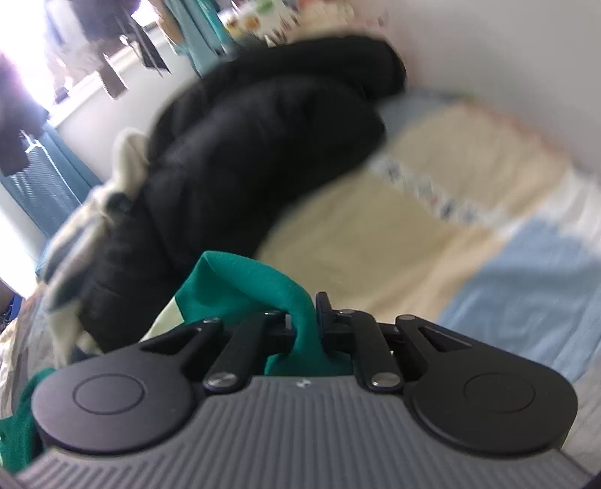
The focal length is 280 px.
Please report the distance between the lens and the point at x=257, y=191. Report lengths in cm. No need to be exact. It's 35 cm away.
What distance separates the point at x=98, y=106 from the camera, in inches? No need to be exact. That's 55 in.
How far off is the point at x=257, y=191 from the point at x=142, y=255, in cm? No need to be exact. Close to 17 cm.
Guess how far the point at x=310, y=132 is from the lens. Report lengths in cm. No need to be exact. Maybe 34 cm.
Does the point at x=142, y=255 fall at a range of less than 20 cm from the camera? No.
